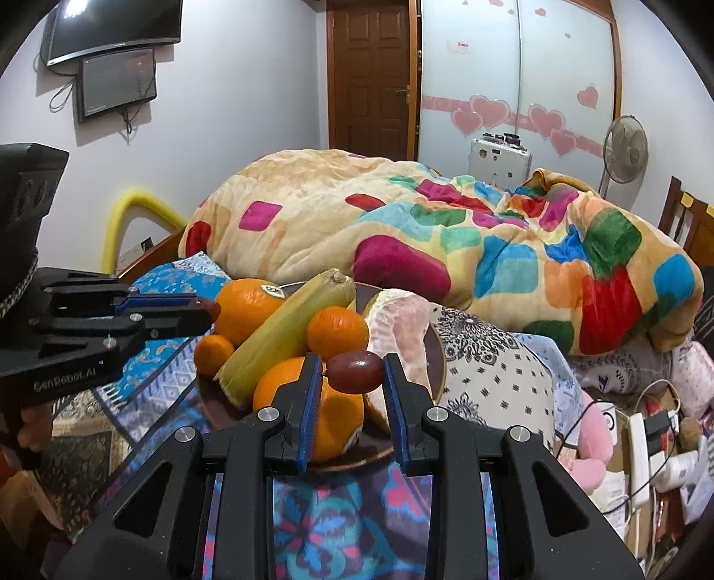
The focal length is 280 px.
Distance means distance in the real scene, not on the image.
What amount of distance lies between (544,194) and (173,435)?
3.560 feet

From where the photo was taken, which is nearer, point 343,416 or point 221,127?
point 343,416

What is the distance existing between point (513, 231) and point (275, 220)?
48.3 cm

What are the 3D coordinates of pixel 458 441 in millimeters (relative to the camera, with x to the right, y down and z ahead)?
(30, 40, 64)

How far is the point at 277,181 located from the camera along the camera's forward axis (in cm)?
63.8

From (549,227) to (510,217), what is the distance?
0.554ft

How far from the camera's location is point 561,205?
21.23 inches

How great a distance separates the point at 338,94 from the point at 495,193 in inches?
84.32

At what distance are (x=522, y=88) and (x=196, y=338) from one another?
2.099 meters

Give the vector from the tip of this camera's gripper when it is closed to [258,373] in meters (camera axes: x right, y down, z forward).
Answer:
(-0.057, 0.011, 0.030)

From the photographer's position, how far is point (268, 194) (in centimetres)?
60.3

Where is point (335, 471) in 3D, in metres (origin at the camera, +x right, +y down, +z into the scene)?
(-0.008, 0.109, 0.146)

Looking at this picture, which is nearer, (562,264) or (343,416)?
(343,416)

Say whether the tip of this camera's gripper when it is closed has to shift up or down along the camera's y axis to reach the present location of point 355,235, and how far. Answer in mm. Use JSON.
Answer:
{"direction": "up", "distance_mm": 132}

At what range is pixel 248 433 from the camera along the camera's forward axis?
2.70 inches

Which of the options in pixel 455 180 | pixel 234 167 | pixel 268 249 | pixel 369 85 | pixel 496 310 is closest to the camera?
pixel 496 310

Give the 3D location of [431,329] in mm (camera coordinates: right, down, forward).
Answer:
(68, 28, 222)

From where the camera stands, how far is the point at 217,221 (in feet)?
2.047

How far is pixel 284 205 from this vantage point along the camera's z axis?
0.566 m

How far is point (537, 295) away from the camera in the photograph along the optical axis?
1.213ft

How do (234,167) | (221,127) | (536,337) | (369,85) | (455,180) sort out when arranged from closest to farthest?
1. (536,337)
2. (455,180)
3. (221,127)
4. (234,167)
5. (369,85)

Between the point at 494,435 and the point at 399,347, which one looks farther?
the point at 399,347

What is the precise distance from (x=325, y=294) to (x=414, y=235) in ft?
1.052

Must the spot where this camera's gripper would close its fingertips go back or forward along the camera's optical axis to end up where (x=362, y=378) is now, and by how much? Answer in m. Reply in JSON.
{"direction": "back", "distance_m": 0.018}

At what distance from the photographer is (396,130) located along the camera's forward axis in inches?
85.18

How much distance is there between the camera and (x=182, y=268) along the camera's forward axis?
42.0cm

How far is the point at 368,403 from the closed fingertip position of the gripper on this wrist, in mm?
38
